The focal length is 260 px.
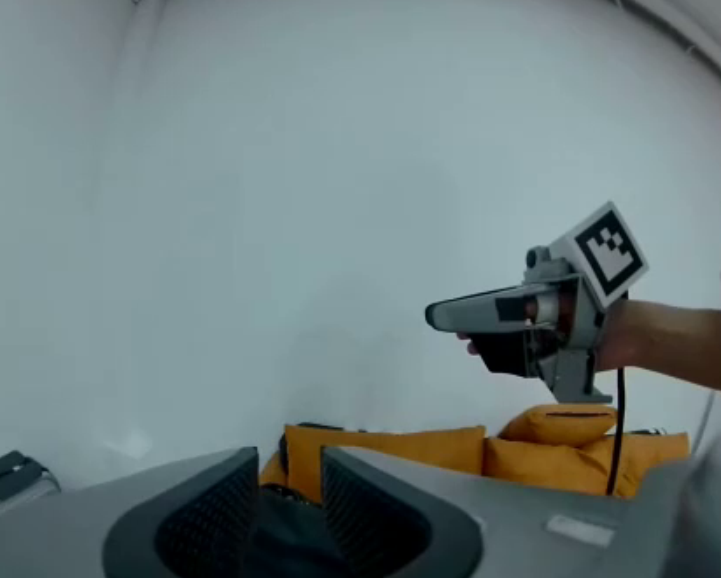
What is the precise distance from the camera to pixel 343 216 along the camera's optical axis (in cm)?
82.1

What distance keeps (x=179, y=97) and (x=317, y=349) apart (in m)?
1.159

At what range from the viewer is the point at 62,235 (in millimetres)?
620

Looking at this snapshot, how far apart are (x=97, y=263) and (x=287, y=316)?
0.904m

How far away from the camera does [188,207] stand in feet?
2.666

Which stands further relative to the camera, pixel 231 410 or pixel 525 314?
pixel 231 410

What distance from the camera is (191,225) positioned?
81.3 cm

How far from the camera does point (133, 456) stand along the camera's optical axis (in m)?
0.735

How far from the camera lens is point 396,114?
32.59 inches

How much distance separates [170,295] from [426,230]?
2.986 feet

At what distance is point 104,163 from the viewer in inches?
31.12

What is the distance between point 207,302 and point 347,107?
32.39 inches

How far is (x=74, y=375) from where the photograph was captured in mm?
637

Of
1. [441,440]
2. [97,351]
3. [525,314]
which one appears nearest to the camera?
[525,314]

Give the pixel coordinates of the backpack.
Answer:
[303, 571]

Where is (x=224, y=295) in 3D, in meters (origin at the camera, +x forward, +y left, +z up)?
(0.815, 0.455, -0.013)

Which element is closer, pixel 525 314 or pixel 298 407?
pixel 525 314

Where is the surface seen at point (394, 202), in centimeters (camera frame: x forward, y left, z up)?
(82.3, -10.9, 26.7)
